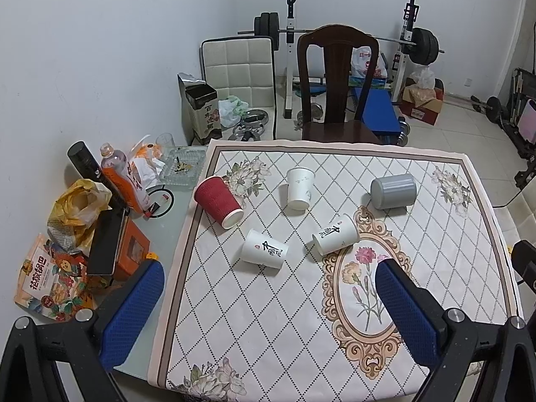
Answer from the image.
To move the view from the plain white cup at (299, 188) over to the grey cup at (393, 191), should the frame pan right or left?
A. left
B. right
B
If a divider is placed between the red ribbed cup at (218, 201) and the plain white cup at (299, 188), on which side of it in the image does the plain white cup at (299, 188) end up, left or right?
A. right
B. left
A
Keeping the grey cup at (393, 191) visible while masking the red ribbed cup at (218, 201), from which side of the image should a card slide in: right or left?
A. right
B. left
B
